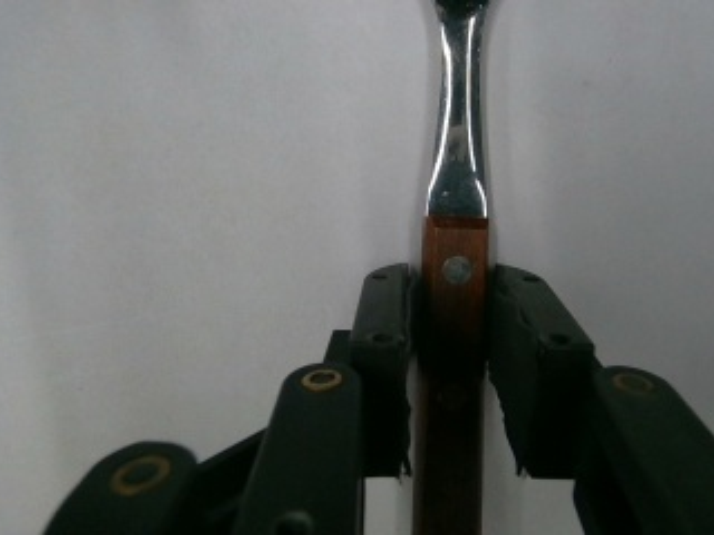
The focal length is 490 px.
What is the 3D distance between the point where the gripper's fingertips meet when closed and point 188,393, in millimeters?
61

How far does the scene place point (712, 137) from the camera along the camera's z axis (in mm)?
98

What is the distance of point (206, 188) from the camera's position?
107 mm

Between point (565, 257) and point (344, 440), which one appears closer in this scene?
point (344, 440)

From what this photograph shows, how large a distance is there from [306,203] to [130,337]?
5.0cm

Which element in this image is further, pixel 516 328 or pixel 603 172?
pixel 603 172

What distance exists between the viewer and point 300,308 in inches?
4.30

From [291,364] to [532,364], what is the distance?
60mm

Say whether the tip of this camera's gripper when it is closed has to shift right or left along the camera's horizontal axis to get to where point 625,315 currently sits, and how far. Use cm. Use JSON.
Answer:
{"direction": "right", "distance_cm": 4.2}

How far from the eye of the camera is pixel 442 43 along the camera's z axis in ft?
0.304

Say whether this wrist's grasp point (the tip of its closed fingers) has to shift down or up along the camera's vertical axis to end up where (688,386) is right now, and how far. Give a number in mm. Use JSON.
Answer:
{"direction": "down", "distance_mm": 21}

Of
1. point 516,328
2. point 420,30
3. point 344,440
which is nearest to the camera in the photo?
point 344,440

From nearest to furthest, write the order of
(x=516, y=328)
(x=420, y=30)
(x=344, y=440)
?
(x=344, y=440), (x=516, y=328), (x=420, y=30)

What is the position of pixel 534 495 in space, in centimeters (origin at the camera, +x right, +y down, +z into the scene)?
(3.8, 4.9, 10.0)

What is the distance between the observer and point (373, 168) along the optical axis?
10.4cm

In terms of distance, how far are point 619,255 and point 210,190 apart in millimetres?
90

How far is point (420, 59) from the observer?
9.8cm

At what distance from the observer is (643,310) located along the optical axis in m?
0.104

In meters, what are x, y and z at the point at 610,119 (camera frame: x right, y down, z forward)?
(0.054, -0.032, 0.099)

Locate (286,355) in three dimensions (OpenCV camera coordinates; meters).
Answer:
(-0.015, 0.020, 0.111)

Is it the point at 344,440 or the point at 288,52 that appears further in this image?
the point at 288,52

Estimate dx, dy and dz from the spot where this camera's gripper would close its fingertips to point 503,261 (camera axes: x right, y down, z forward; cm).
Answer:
(1.1, -0.8, -1.4)

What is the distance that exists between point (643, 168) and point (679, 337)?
0.040 meters

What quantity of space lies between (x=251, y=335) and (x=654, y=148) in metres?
0.097

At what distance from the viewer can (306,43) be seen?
0.101 m

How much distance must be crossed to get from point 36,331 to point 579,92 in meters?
0.129

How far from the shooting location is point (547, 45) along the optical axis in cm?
9.8
